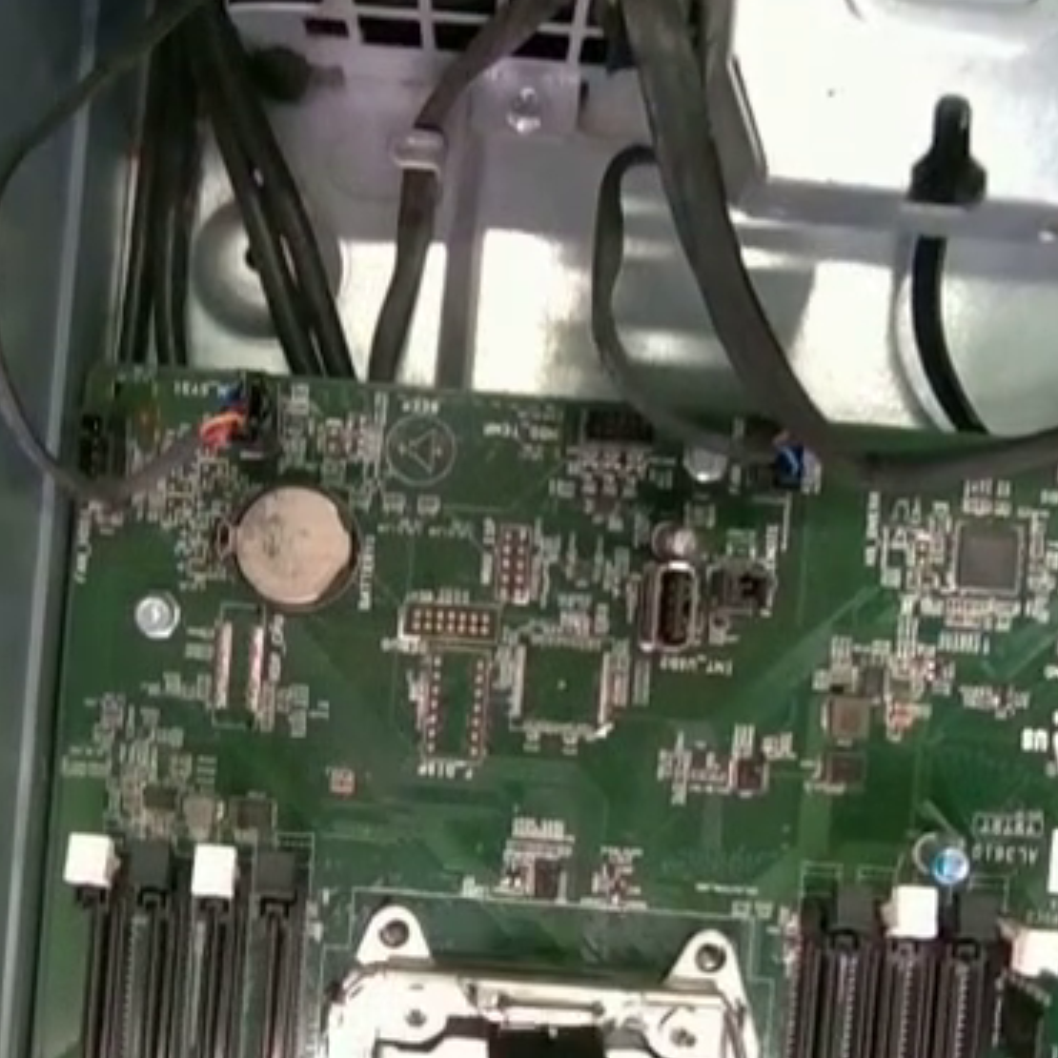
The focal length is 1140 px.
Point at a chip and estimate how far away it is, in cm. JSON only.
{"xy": [987, 550], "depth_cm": 20.2}
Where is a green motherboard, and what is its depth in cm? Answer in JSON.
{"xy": [1007, 770], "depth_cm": 20.2}
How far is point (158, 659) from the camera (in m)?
0.201
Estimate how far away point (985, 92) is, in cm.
11.9
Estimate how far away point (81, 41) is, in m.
0.191
